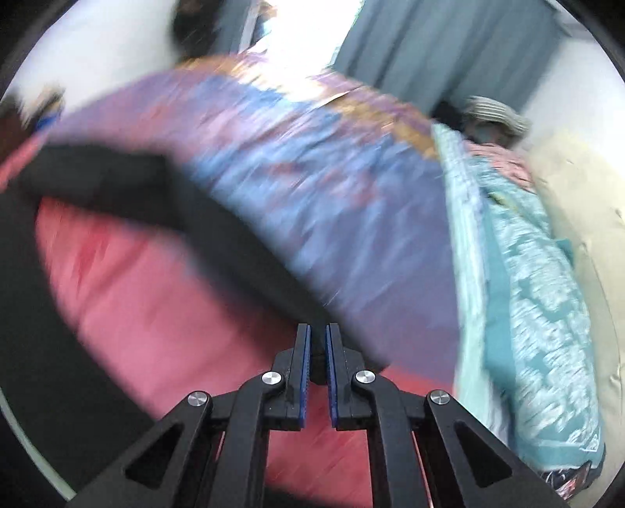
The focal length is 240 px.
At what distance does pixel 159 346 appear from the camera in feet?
0.573

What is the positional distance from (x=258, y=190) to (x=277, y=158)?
0.098 metres

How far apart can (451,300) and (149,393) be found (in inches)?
14.72

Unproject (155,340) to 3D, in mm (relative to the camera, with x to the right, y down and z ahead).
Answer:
(-140, 64, 176)

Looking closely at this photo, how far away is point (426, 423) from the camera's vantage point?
0.058 metres

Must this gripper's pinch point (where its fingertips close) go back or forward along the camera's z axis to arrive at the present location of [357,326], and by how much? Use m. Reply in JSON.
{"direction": "forward", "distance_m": 0.116}

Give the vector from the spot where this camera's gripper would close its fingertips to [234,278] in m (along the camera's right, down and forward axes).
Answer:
(-0.080, -0.027, 0.103)

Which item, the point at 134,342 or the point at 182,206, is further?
the point at 182,206

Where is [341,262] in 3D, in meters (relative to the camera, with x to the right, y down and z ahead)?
(0.034, -0.008, 0.289)

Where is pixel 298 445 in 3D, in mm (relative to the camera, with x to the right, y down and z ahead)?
(-12, 147, 161)

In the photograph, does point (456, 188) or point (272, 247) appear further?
point (456, 188)

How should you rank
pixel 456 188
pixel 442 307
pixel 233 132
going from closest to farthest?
1. pixel 442 307
2. pixel 233 132
3. pixel 456 188

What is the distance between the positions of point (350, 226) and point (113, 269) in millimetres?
304

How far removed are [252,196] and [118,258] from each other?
0.629 feet

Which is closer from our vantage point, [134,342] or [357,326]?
[134,342]

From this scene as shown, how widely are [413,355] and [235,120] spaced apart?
0.533 m

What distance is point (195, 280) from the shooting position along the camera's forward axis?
0.220 m

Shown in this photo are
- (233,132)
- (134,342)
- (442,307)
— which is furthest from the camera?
(233,132)

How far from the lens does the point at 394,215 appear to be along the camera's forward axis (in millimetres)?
374

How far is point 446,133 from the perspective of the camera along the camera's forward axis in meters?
0.927

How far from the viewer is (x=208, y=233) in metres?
0.253

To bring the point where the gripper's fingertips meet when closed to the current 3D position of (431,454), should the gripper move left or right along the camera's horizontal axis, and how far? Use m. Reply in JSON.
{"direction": "right", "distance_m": 0.034}

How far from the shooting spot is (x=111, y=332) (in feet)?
0.530

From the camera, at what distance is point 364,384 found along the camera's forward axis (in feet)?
0.242

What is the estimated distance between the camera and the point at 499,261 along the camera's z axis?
367mm

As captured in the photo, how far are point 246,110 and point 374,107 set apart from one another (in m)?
0.552

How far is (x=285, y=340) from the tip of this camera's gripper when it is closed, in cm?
9.1
